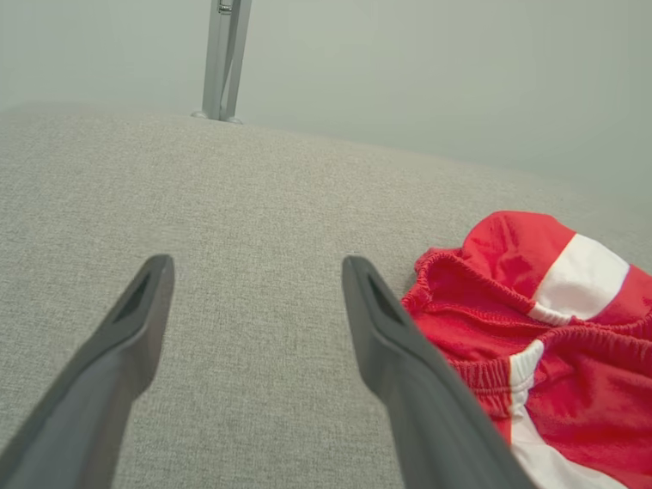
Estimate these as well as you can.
Is the spot at column 335, row 339 at a shallower depth than the spot at column 60, row 124?
Answer: yep
Find the depth of the garment seen at column 605, row 363. Reply in plain English.
Answer: The depth at the garment seen at column 605, row 363 is 232 mm.
From the camera's point of view, is the spot at column 523, row 105 or the spot at column 26, row 144 farther away? Reply in plain English.
Answer: Depth comparison of the spot at column 26, row 144 and the spot at column 523, row 105: the farther is the spot at column 523, row 105.
Estimate how far from the lens the spot at column 585, row 152 is. Reply in plain English.
Answer: The image puts the spot at column 585, row 152 at a depth of 871 mm.
Give the depth of the spot at column 265, row 106 relative to the camera. Reply in plain English.
Answer: The spot at column 265, row 106 lies at roughly 768 mm from the camera.
Roughly how far is the spot at column 265, row 106 from the garment seen at column 605, row 363 in the actual scene? Reply in plain English.
Answer: The segment joining the spot at column 265, row 106 and the garment seen at column 605, row 363 has a length of 669 mm.
Tell me how far into the scene the spot at column 627, row 228 sits, measured from the camera. Reply in plain English.
Answer: The camera's distance to the spot at column 627, row 228 comes out to 463 mm.
Compute the norm of the vector from the spot at column 335, row 339 to the spot at column 60, row 124. Reply in plain English.
Answer: The real-world distance between the spot at column 335, row 339 and the spot at column 60, row 124 is approximately 342 mm.
